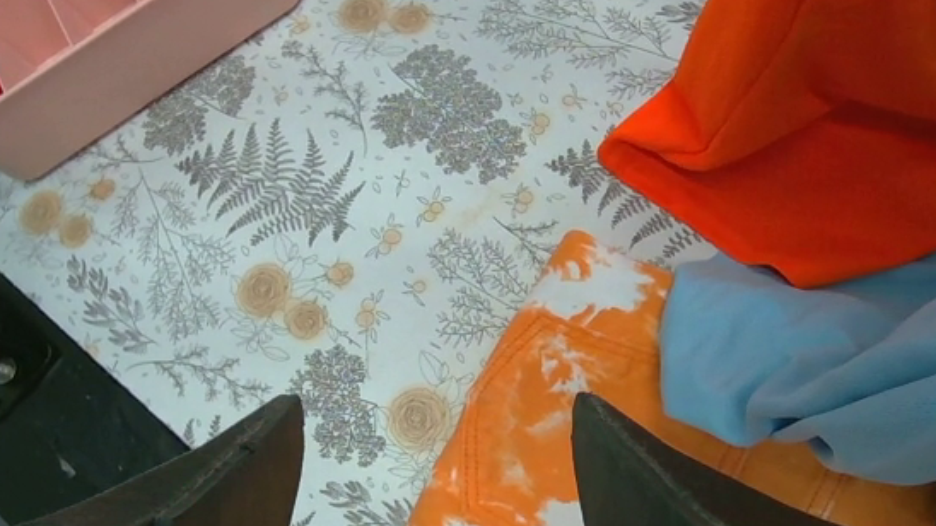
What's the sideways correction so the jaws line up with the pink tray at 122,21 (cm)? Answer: left: 22.3 cm
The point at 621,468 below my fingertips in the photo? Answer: yes
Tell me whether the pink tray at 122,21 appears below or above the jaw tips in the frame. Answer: above
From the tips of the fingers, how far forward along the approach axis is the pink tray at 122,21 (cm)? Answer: 37.5 cm
